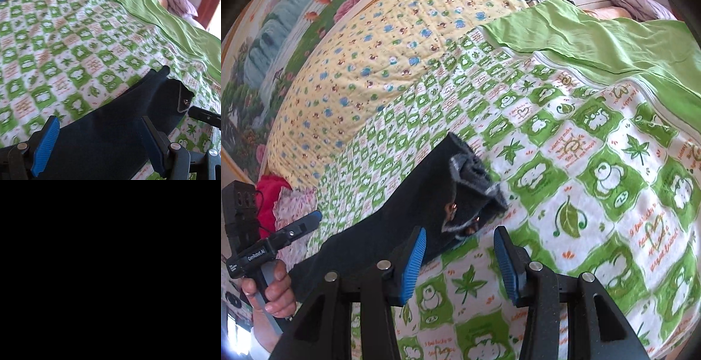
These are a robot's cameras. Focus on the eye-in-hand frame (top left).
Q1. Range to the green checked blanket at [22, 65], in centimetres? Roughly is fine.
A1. 25 cm, roughly.

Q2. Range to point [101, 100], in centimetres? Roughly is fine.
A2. 25 cm, roughly.

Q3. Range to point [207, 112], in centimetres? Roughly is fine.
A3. 22 cm, roughly.

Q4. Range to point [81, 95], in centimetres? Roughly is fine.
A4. 25 cm, roughly.

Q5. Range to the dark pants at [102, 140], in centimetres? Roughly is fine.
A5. 20 cm, roughly.

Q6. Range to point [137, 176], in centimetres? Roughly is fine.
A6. 18 cm, roughly.

